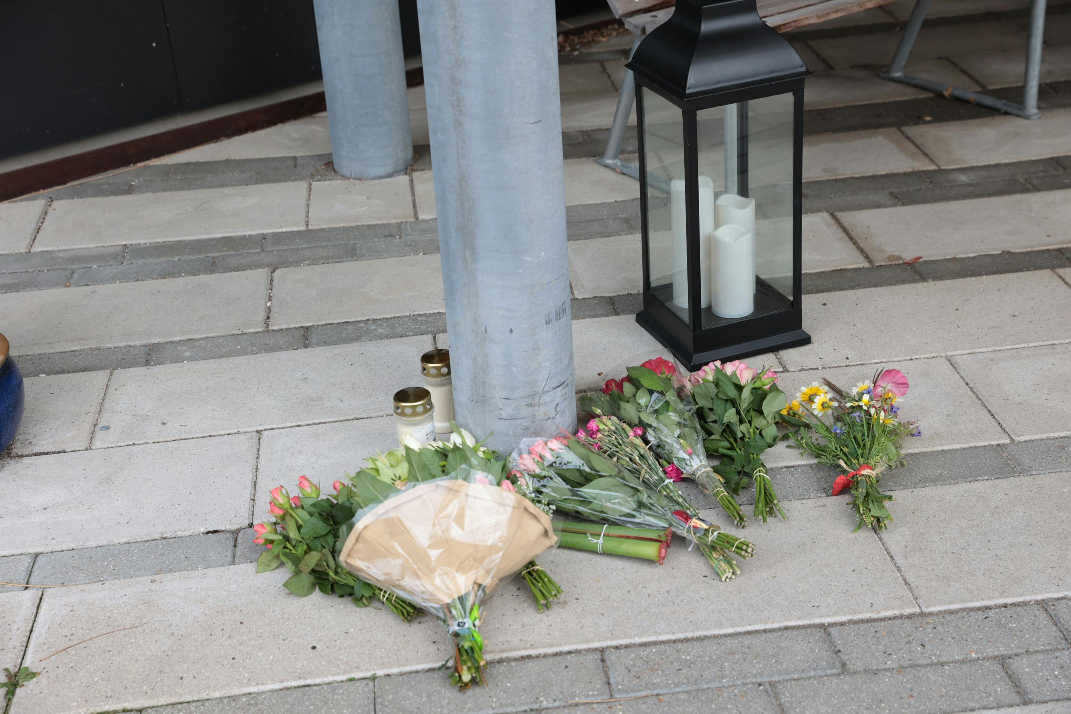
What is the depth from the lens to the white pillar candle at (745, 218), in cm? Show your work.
Edge pixels: (754, 199), (754, 275)
Actual size across the line of sight ≈ 24.2 cm
Size in the image = 275 − 199 = 76 px
Focal length ≈ 1030 px
Depth = focal length × actual size ÷ size in the image = 1030 × 24.2 ÷ 76 = 328.0 cm
